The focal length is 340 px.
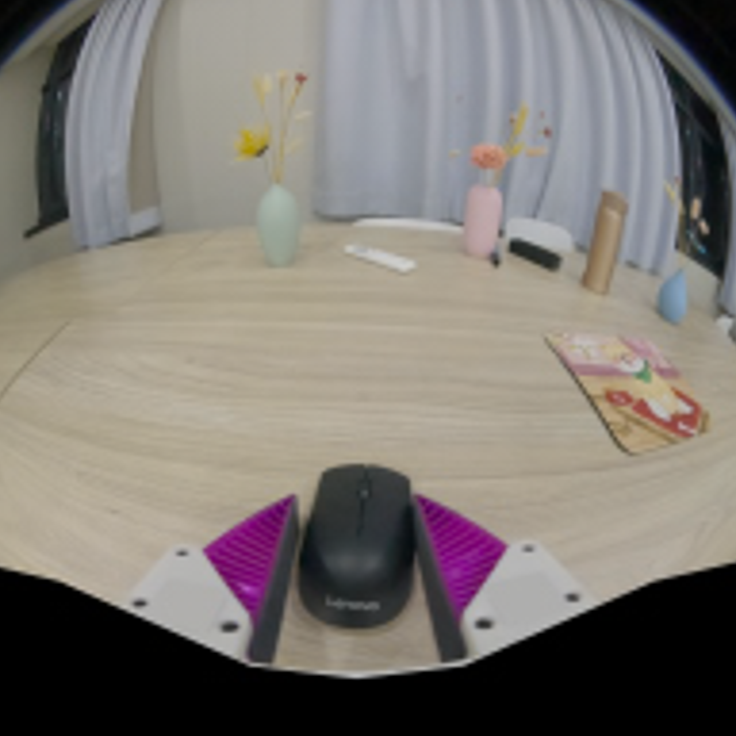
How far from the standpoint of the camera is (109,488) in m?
0.18

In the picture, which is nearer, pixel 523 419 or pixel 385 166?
pixel 523 419

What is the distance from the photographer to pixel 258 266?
532 mm

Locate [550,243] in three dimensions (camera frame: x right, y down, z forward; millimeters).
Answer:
(722, -493, 1118)

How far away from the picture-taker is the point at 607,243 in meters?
0.49

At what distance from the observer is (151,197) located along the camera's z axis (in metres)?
0.99

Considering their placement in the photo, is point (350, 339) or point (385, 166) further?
point (385, 166)

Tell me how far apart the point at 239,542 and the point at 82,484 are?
0.650ft

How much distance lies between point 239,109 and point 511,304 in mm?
1158

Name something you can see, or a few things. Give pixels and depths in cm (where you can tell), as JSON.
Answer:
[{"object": "pale blue cup", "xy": [680, 293]}, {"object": "wooden cylinder", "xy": [607, 243], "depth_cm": 48.7}, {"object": "patterned book", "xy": [630, 389], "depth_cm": 30.5}, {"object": "black computer mouse", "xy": [358, 561], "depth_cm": 11.4}, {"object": "round light wooden table", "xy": [197, 389], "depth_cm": 28.0}]

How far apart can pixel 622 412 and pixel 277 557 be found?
0.35 metres

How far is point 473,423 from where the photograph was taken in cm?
26.4

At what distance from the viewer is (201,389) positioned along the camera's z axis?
280mm

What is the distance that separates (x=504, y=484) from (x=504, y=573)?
14.8cm

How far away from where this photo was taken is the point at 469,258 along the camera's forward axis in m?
0.61

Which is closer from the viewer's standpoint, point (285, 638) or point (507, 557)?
point (507, 557)

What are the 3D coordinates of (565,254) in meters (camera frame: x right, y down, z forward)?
(0.549, -0.314, 0.773)

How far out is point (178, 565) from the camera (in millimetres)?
78
